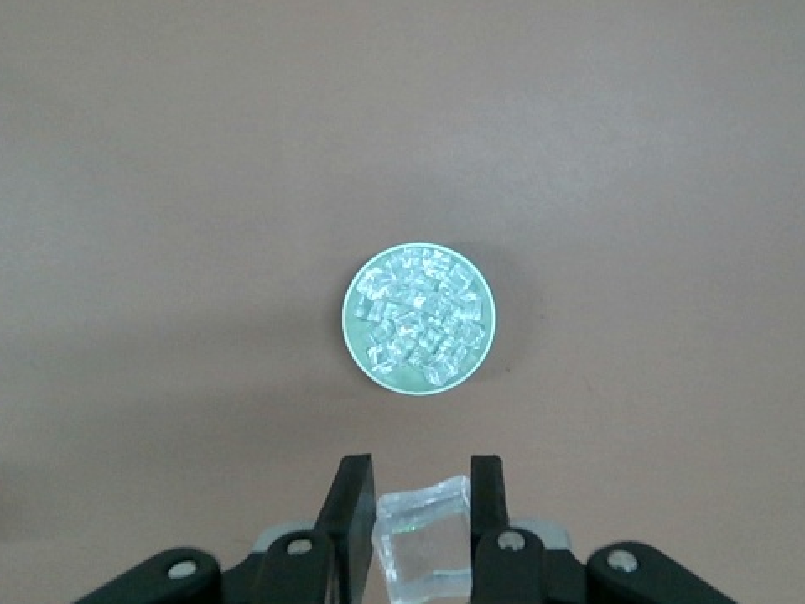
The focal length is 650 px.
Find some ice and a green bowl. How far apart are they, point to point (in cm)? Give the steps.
Ice: at (421, 317), depth ≈ 59.4 cm
Green bowl: at (353, 344), depth ≈ 57.8 cm
Gap across the image ≈ 6.4 cm
Depth gap = 59.4 − 57.8 = 1.6 cm
Total distance = √(gap across the image² + depth gap²) = √(6.4² + 1.6²) = 6.6 cm
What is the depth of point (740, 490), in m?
0.637
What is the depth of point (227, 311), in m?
0.615
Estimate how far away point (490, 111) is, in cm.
61.3
